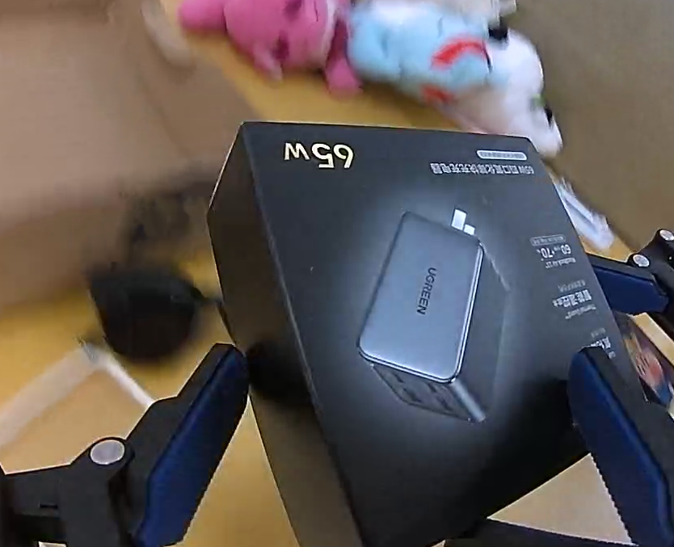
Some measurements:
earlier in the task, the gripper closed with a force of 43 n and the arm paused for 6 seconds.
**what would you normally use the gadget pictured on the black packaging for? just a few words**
charging electronic devices

**Which object lies further away from the lens, the spot at (24,431) or the spot at (577,295)?**
The spot at (24,431).

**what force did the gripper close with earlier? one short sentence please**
the gripper closed with a force of 43 n.

**If you stretched a string from the spot at (662,464) straight to the spot at (24,431), how long would it be? Measure in mm.**
Approx. 257 mm.

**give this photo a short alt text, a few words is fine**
gripper around a black ugreen charger box

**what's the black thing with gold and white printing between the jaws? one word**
box

